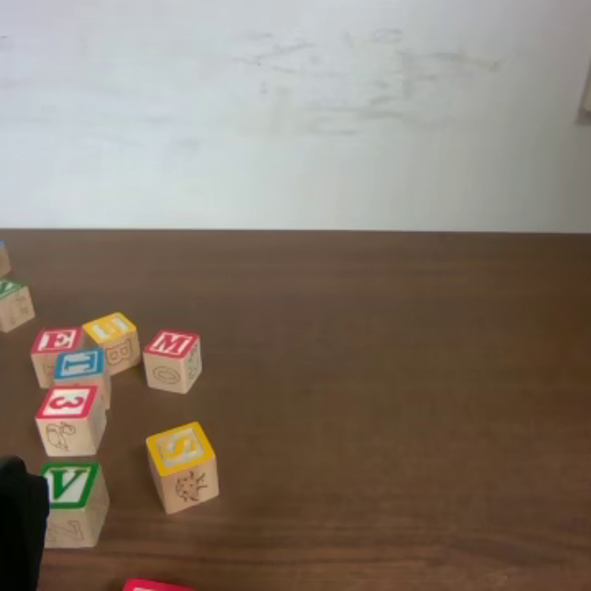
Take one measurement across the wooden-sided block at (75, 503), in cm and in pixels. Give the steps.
Physical size ≈ 4.1 cm
Endpoints: (75, 463), (75, 547)
Size in the image = 547 - 463 = 84 px
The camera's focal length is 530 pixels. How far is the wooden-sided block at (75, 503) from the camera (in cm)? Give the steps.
Distance from the camera = focal length · physical size / size in the image = 530 · 4.1 / 84 = 25.9 cm
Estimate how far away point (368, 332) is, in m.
0.445
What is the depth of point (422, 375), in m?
0.397
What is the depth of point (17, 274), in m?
0.522
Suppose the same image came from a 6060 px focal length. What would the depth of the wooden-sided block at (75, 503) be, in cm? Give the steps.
Distance from the camera = focal length · physical size / size in the image = 6060 · 4.1 / 84 = 295.8 cm
